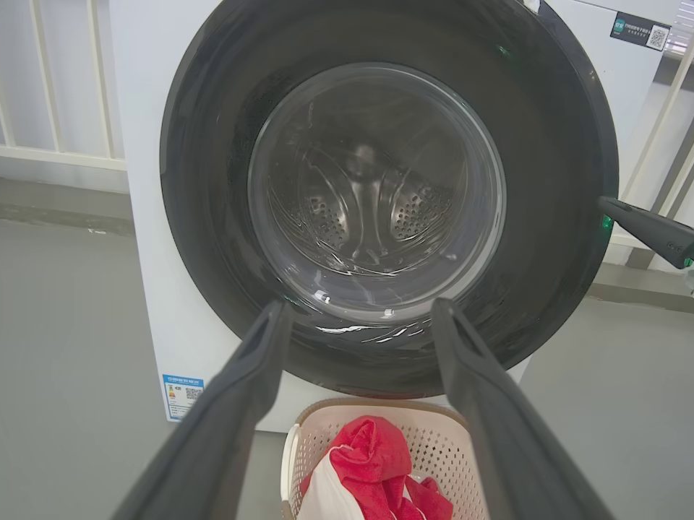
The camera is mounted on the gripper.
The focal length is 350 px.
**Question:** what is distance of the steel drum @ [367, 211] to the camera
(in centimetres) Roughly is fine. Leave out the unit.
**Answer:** 49

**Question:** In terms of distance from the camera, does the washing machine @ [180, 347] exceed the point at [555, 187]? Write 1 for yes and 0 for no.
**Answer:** 1

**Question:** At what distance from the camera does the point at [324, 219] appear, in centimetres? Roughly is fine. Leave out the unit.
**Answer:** 50

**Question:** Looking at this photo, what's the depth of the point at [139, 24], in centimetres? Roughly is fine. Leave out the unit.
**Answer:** 38

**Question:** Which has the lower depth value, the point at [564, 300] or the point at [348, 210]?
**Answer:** point at [564, 300]

